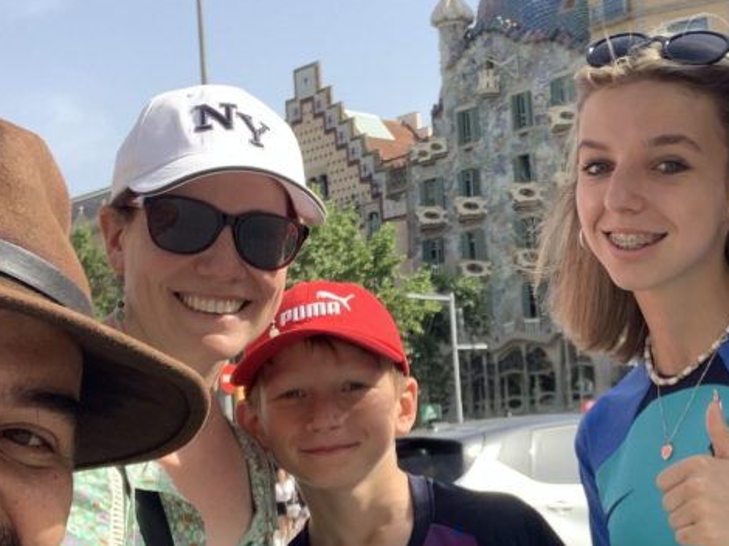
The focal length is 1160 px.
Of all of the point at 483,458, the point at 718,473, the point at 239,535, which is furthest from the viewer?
the point at 483,458

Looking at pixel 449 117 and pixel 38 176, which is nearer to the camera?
pixel 38 176

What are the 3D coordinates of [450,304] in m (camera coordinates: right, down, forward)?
(3.22, 1.19, 43.03)

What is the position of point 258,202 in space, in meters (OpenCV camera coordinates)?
(-0.22, -0.14, 2.42)

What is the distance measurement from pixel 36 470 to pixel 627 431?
123 centimetres

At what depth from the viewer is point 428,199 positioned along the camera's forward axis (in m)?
52.1

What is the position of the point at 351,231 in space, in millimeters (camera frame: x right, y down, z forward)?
(-417, -1403, 40105)

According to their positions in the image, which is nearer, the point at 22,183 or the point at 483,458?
the point at 22,183

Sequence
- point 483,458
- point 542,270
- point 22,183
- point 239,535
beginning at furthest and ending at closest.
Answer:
point 483,458 > point 542,270 > point 239,535 > point 22,183

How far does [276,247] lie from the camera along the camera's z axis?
243cm

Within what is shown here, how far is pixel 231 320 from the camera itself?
240cm

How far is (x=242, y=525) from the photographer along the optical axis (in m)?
2.24

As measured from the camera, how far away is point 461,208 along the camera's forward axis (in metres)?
49.8

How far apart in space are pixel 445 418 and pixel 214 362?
4818 centimetres

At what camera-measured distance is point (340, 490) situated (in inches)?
94.0

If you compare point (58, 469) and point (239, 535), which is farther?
point (239, 535)

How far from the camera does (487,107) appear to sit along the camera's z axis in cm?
4945

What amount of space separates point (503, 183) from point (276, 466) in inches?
1835

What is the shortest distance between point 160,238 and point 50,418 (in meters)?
0.84

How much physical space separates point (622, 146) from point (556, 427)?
710 centimetres

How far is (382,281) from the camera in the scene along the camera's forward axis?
40134 millimetres

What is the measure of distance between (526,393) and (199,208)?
152ft

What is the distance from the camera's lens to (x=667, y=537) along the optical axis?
6.87 ft
